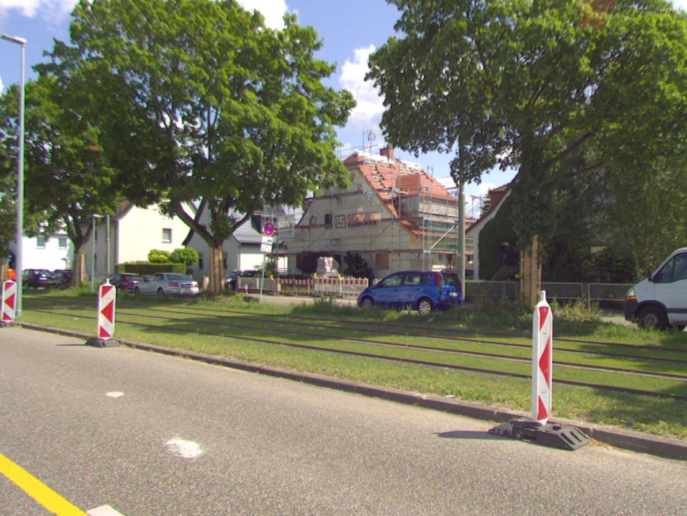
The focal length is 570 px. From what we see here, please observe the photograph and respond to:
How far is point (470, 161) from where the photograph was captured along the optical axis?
61.9ft

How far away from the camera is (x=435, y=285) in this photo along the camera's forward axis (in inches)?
729

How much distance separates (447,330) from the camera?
573 inches

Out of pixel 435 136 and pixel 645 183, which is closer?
pixel 435 136

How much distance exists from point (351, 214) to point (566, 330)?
27.0 metres

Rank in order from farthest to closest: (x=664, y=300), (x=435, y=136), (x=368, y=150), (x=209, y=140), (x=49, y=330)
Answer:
(x=368, y=150) > (x=209, y=140) > (x=435, y=136) > (x=49, y=330) > (x=664, y=300)

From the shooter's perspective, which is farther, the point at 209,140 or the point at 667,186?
the point at 209,140

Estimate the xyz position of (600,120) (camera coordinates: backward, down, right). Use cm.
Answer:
(-1359, -328, 634)

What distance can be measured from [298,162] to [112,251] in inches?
1632

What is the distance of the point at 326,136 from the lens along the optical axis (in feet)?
94.6

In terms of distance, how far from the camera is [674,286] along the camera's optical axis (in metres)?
13.2

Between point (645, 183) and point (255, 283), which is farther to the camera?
point (255, 283)

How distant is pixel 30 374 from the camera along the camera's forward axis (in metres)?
8.44

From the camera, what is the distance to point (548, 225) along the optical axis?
16.0m

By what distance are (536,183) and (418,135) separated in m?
3.68

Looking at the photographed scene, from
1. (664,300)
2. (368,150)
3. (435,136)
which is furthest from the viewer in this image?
(368,150)

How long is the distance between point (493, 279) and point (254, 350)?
20341 mm

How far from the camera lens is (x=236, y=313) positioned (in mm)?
21834

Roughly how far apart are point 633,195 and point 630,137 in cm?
1256

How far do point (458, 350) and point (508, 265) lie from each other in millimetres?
20154

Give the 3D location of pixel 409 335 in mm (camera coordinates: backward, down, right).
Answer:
(-13306, 1756, 1559)

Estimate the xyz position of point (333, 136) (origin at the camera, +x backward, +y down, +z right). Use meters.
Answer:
(-28.60, -5.85, -0.45)

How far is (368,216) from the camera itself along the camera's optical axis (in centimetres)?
3836
